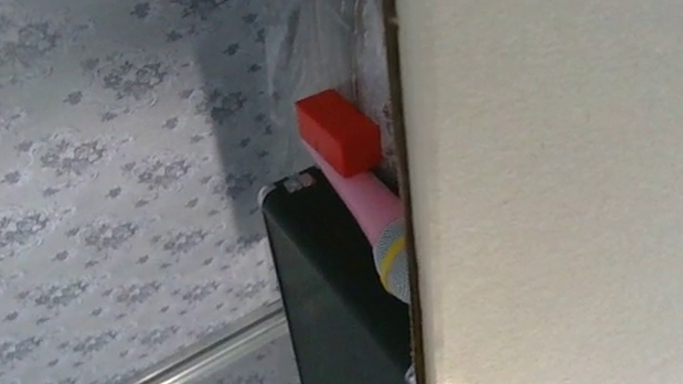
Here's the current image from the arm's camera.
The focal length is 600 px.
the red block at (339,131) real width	3.8cm.
